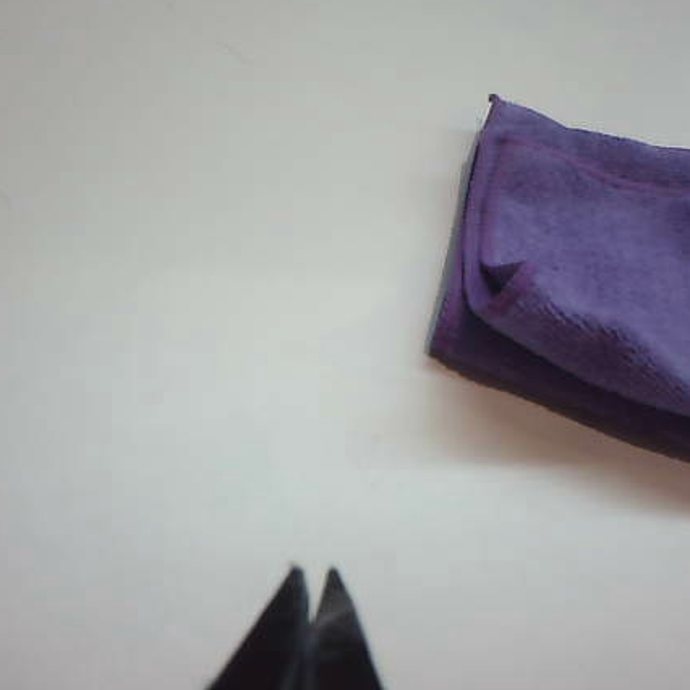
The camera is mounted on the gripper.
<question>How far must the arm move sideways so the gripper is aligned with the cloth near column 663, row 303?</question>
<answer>About 4.3 inches right.</answer>
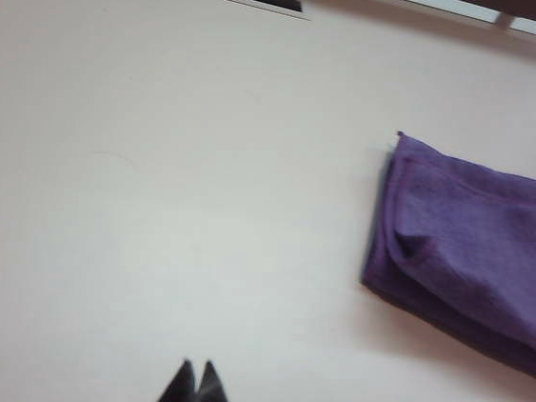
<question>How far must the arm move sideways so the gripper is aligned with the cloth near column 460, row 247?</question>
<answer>About 5.7 inches right.</answer>
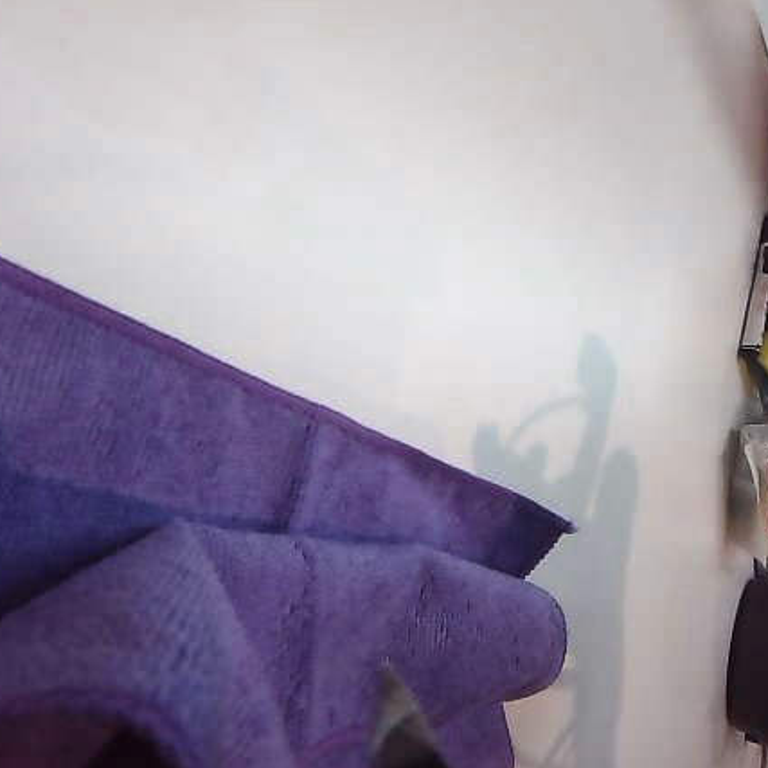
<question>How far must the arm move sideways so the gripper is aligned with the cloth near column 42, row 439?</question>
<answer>About 2.2 inches left.</answer>
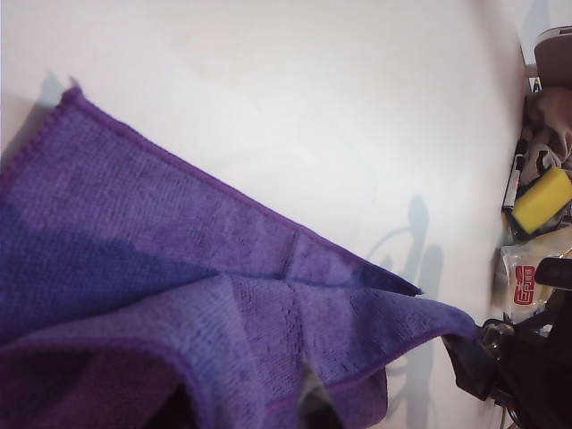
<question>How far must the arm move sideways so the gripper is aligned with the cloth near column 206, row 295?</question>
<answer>About 1.1 inches left.</answer>
